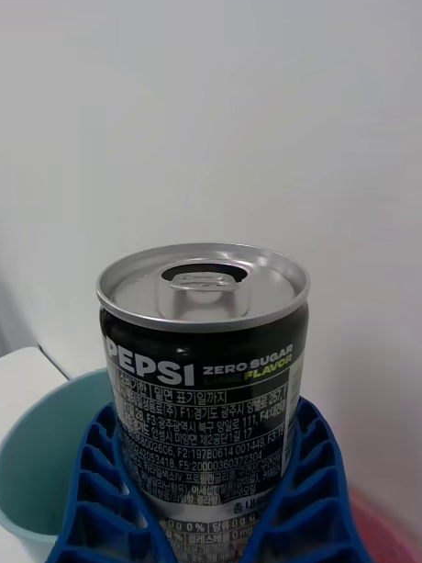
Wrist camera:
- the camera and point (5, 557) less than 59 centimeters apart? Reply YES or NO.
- YES
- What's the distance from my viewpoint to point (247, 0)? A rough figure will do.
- 17 centimeters
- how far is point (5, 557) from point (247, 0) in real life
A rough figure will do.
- 57 centimeters
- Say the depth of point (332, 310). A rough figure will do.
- 20 centimeters
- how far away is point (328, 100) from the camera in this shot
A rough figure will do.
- 16 centimeters
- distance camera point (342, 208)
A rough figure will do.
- 17 centimeters
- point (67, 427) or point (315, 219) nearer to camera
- Point (315, 219)
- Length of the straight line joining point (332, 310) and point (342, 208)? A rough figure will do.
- 6 centimeters
